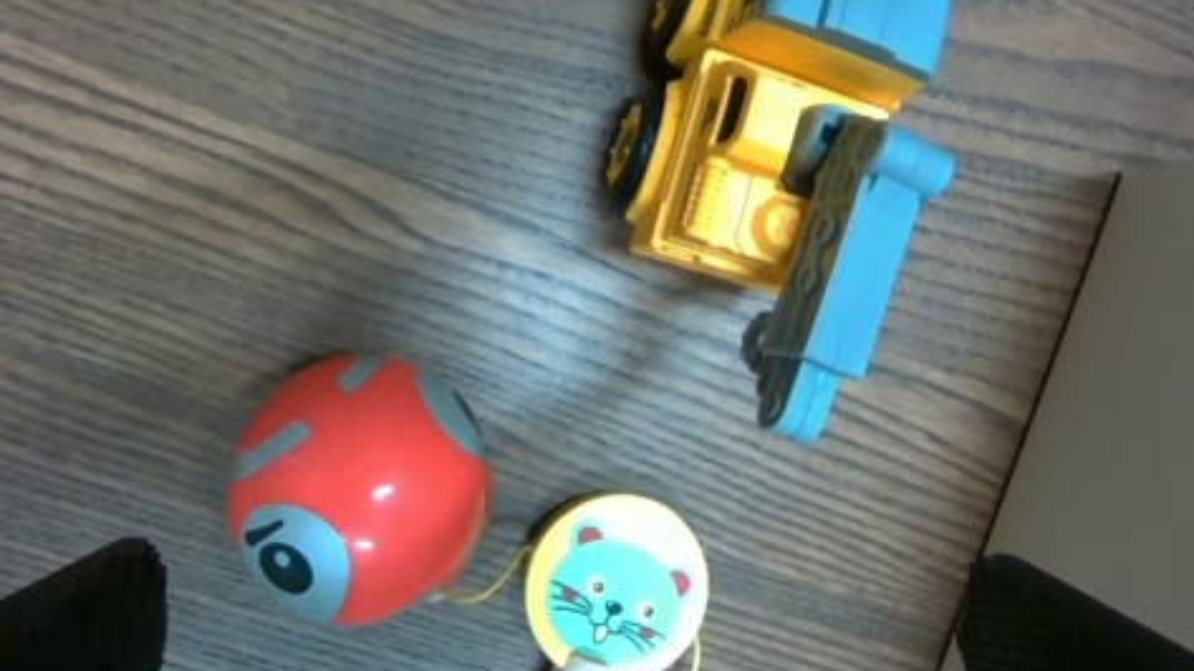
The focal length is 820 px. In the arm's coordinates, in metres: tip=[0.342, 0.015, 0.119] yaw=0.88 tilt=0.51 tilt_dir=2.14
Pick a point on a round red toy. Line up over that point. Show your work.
Round red toy: pixel (359, 467)
Going straight down, the gripper lands at: (487, 428)
Error right in the picture ≈ -0.029 m
Error up in the picture ≈ 0.001 m
Picture right, in the arm's axes = (cos(yaw), sin(yaw)) = (cos(0.88), sin(0.88)) = (0.637, 0.771)
Picture up, in the arm's axes = (-sin(yaw), cos(yaw)) = (-0.771, 0.637)
Move = error right × picture right + error up × picture up = -0.029 × (0.637, 0.771) + 0.001 × (-0.771, 0.637) = (-0.019, -0.022) m
New position = tip + move = (0.342, 0.015) + (-0.019, -0.022) = (0.323, -0.007) m
Distance to move = √((-0.019)² + (-0.022)²) = 0.029 m
Lined up to begin with (within 0.02 m)? 0.029 ≥ 0.02, so no
